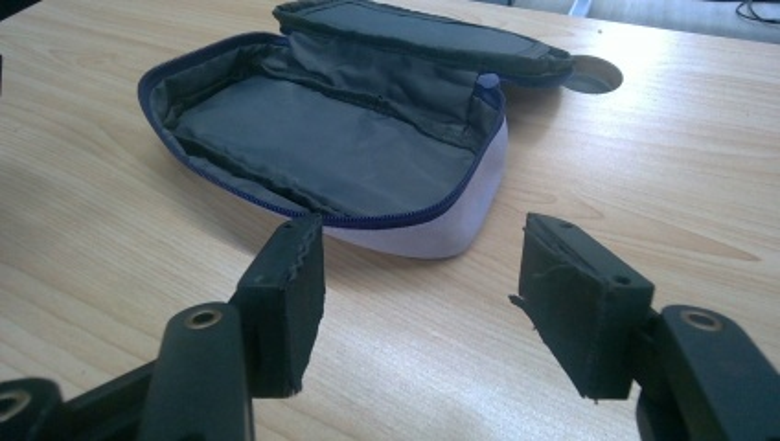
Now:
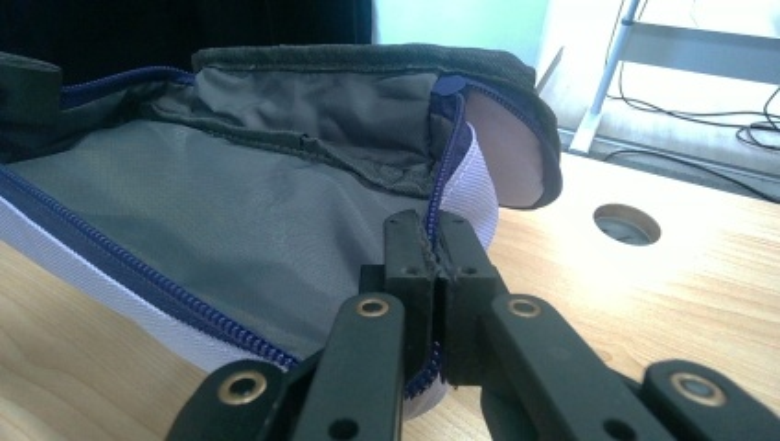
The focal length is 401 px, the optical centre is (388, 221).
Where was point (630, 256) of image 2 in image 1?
[589, 106]
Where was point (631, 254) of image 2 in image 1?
[591, 104]
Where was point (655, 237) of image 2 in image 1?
[616, 85]
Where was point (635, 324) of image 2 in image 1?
[584, 167]
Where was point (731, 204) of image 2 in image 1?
[701, 47]
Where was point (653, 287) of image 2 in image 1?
[607, 132]
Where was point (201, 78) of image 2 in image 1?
moved
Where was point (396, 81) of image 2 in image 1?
moved
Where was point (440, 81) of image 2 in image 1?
moved
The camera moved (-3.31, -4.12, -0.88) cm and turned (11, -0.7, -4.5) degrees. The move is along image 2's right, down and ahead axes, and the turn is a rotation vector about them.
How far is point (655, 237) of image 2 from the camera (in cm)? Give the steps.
In image 1: (616, 85)
Lens distortion: small
Without the rotation = (616, 85) rotated by (-11, 0.7, 4.5) degrees = (620, 183)
Shift in y = 183 − 237 = -54 px
Pixels from centre = 183 − 221 = -38 px
Depth = (focal length × move down − pixels from centre × move ahead) ÷ shift = (401 × (-4.12) − (-38) × (-0.88)) ÷ (-54) = (-1652.12 − 33.44) ÷ (-54) = -1685.56 ÷ (-54) = 31.2 cm
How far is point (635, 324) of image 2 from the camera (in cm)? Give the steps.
In image 1: (584, 167)
Lens distortion: small
Without the rotation = (584, 167) rotated by (-11, 0.7, 4.5) degrees = (590, 260)
Shift in y = 260 − 324 = -64 px
Pixels from centre = 260 − 221 = 39 px
Depth = (focal length × move down − pixels from centre × move ahead) ÷ shift = (401 × (-4.12) − 39 × (-0.88)) ÷ (-64) = (-1652.12 − (-34.32)) ÷ (-64) = -1617.8 ÷ (-64) = 25.3 cm
